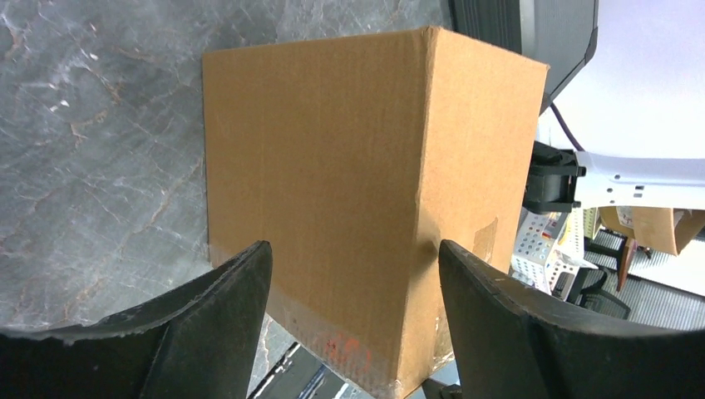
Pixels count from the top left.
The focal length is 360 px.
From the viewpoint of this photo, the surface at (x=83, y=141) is 21 centimeters away.
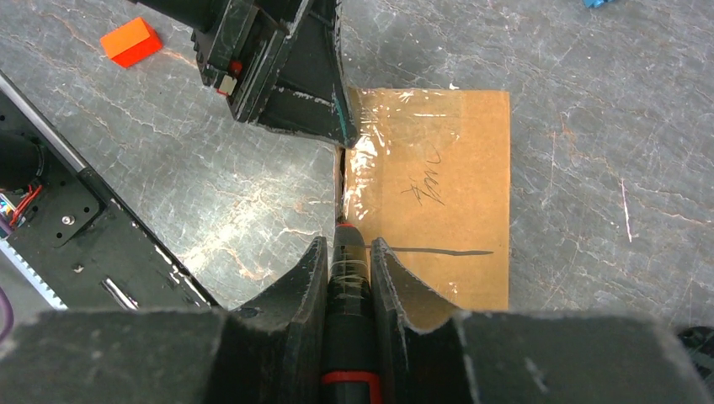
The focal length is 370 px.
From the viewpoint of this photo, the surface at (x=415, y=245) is 24 centimeters away.
